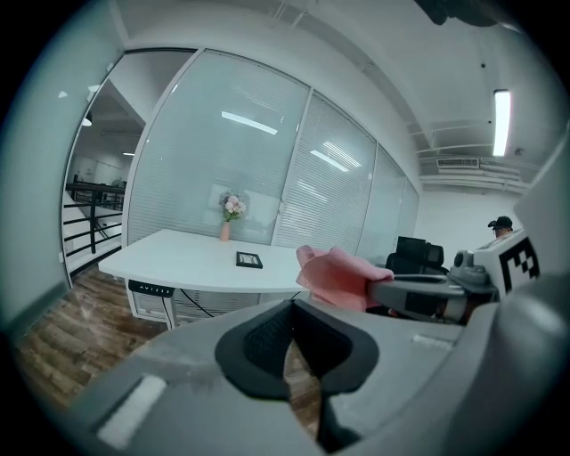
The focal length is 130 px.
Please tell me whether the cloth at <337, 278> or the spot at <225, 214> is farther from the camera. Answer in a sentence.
Seen from the camera, of the cloth at <337, 278> and the spot at <225, 214> the further one is the spot at <225, 214>.
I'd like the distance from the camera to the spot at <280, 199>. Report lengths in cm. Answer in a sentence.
From where the picture was taken, the spot at <280, 199> is about 101.4 cm away.
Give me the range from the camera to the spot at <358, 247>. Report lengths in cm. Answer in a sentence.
The camera sees the spot at <358, 247> at a depth of 148.7 cm.
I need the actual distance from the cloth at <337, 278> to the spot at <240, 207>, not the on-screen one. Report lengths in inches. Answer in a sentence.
The actual distance between the cloth at <337, 278> and the spot at <240, 207> is close to 28.6 in.
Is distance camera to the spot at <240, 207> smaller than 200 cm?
yes
